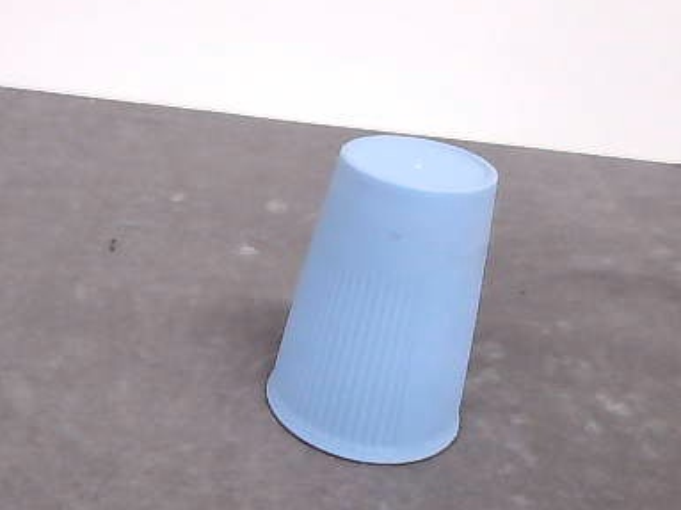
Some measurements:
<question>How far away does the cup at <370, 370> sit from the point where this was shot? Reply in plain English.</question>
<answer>The estimated depth of the cup at <370, 370> from the camera is 30.3cm.</answer>
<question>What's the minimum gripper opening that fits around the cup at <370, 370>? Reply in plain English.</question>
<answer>From the image, the width of the cup at <370, 370> is estimated at 6.9cm.</answer>
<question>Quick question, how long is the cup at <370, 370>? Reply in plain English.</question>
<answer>A ruler laid along the cup at <370, 370> would read about 12.5cm.</answer>
